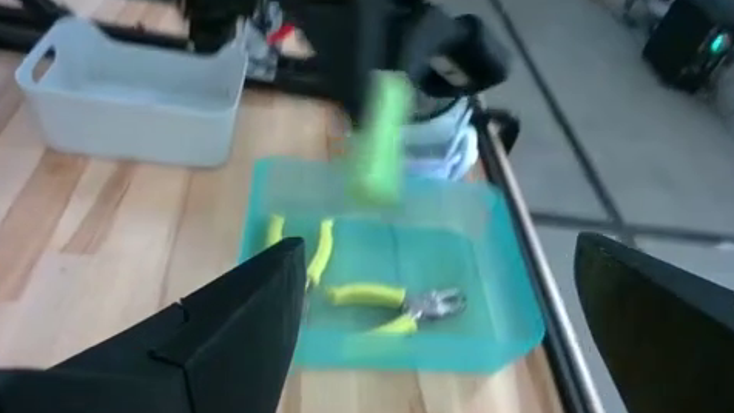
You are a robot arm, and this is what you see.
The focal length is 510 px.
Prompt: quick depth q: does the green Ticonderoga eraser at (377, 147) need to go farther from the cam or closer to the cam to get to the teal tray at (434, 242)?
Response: Farther

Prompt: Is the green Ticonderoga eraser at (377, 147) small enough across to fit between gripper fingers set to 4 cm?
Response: Yes

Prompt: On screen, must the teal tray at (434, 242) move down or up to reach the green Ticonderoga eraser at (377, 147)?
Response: Up

